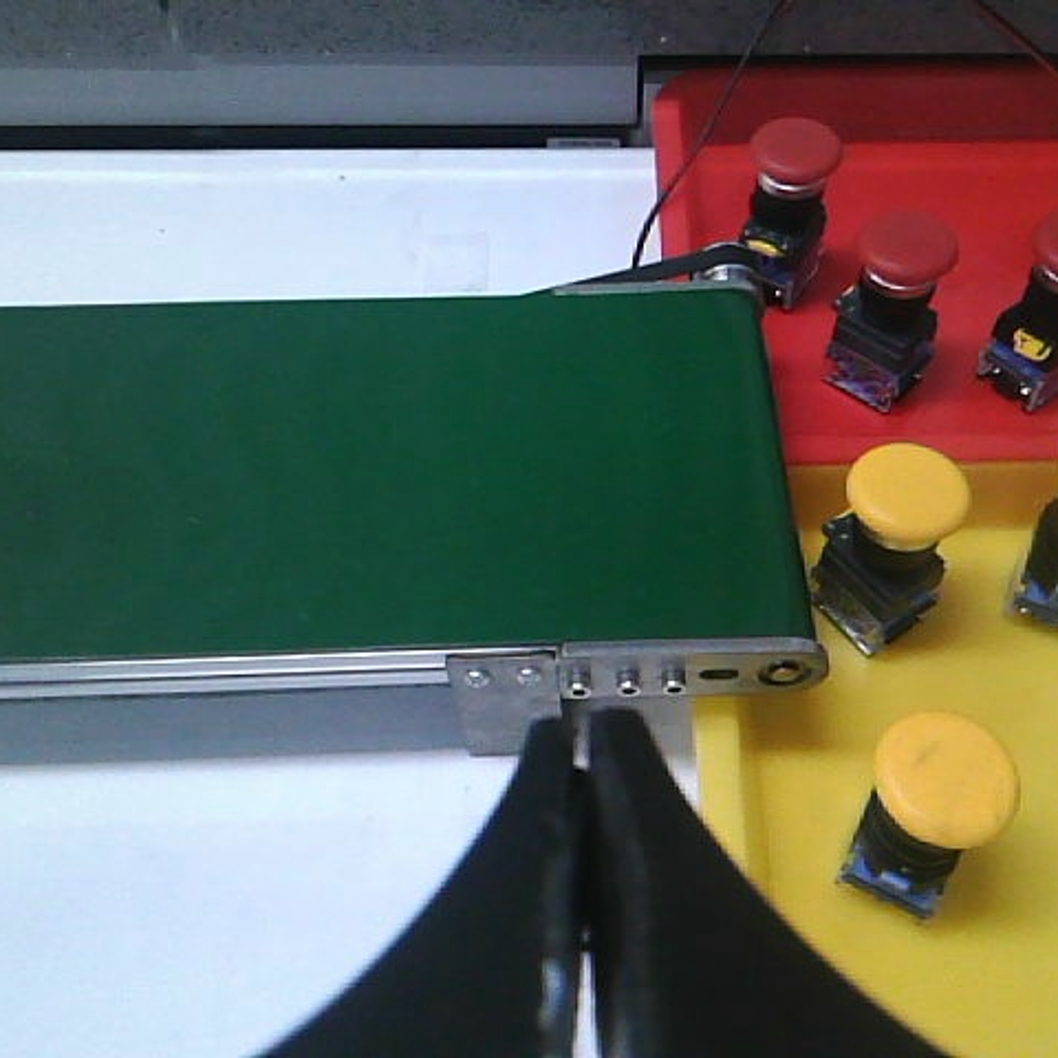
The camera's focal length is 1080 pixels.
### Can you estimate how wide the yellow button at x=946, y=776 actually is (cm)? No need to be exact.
About 4 centimeters

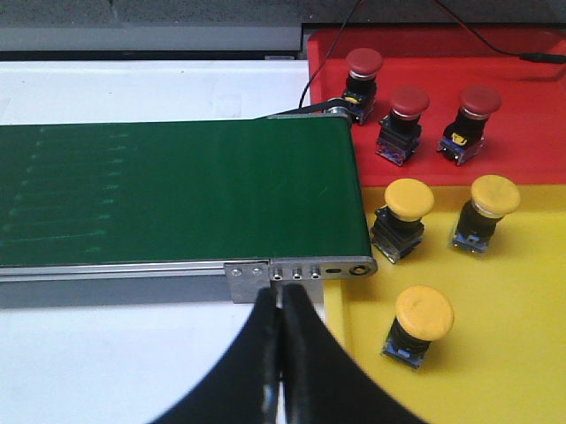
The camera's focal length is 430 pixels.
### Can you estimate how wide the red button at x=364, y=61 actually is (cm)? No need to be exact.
About 4 centimeters

